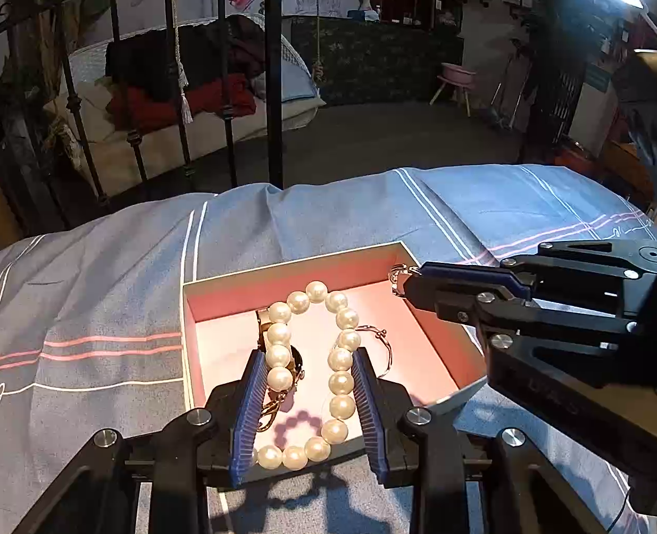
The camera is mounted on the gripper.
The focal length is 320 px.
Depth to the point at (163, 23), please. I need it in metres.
Around 1.467 m.
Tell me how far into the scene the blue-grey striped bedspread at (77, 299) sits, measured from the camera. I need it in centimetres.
Depth: 24.8 cm.
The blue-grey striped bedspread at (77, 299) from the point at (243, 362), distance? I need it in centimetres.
Estimated: 18.8 cm.
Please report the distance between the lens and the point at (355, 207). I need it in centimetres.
Depth: 39.9 cm.
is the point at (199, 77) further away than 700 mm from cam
yes
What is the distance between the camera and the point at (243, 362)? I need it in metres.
Close to 0.243 m.
